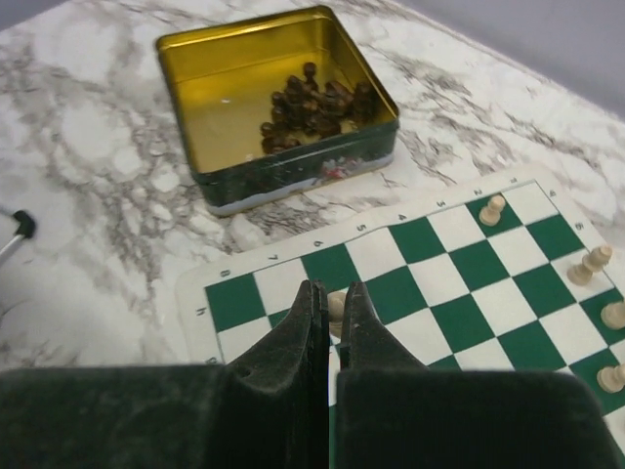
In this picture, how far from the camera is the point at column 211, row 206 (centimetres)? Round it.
Approx. 34 centimetres.

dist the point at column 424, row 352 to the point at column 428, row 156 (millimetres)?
Approx. 182 millimetres.

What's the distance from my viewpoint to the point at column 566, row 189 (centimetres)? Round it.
Approx. 36 centimetres.

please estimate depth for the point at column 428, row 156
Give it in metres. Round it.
Approx. 0.38 metres.

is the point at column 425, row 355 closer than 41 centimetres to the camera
Yes.

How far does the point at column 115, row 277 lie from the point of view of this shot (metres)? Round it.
Approx. 0.33 metres.

